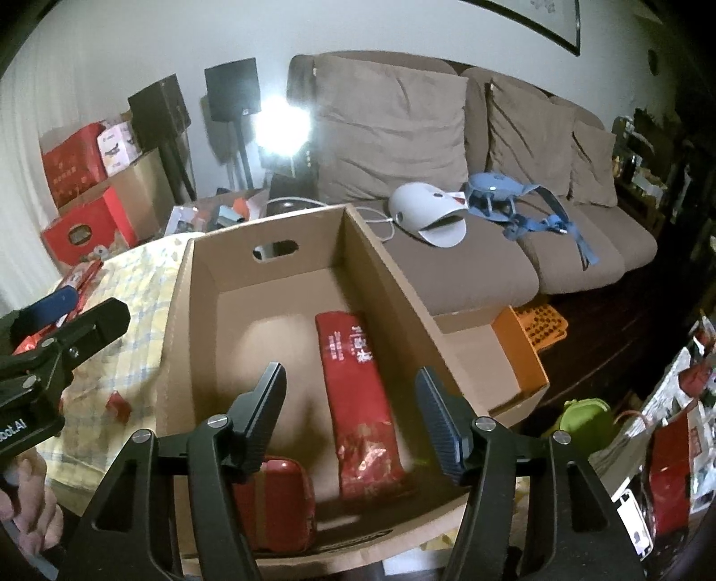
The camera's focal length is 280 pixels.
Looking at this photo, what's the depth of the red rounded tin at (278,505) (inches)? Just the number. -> 5.8
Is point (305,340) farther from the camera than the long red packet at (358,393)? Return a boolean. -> true
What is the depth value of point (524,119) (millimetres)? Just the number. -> 776
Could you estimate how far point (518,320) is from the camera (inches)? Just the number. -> 23.5
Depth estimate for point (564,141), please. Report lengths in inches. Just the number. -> 32.5
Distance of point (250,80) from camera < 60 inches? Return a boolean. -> true
